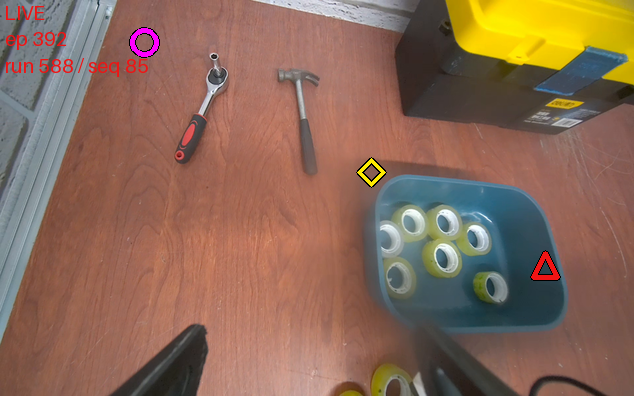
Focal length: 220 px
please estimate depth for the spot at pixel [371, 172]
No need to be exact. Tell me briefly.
About 0.34 m from the camera.
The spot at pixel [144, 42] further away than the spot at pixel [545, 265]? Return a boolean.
True
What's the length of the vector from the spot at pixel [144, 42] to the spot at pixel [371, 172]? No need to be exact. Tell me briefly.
That's roughly 0.39 m.
